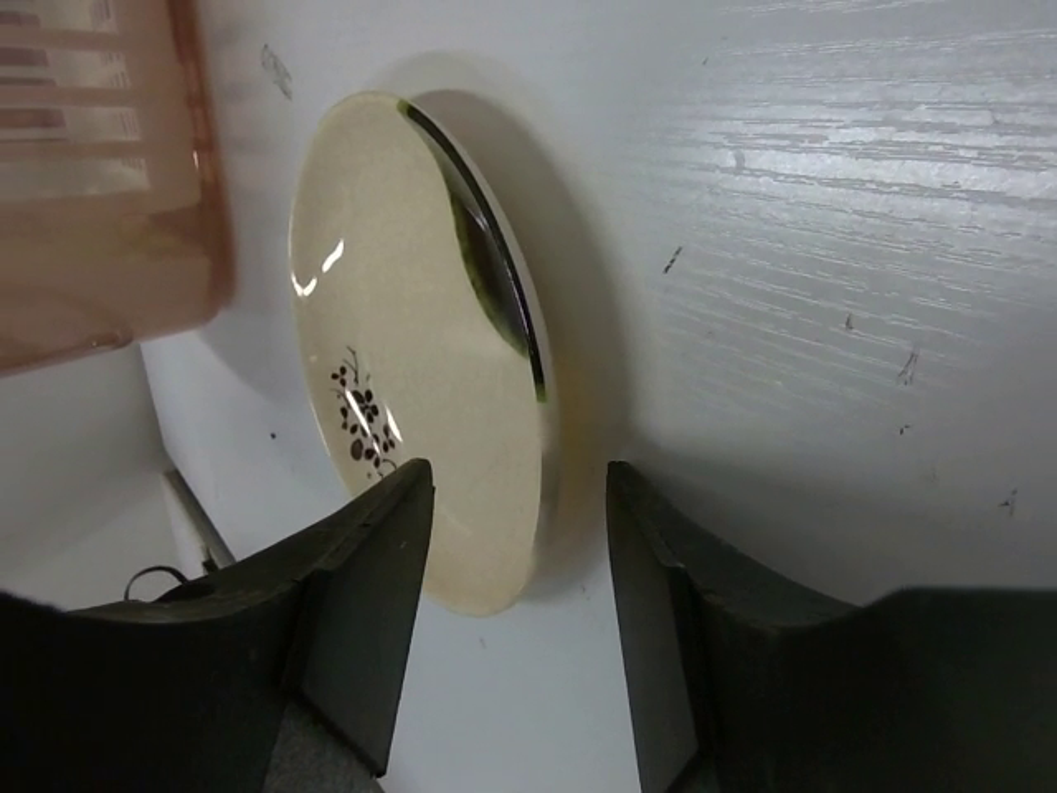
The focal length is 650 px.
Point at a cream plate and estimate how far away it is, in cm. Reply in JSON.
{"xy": [417, 309], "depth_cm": 19.9}
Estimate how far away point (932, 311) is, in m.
0.089
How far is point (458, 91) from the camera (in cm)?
16.1
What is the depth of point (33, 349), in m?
0.309
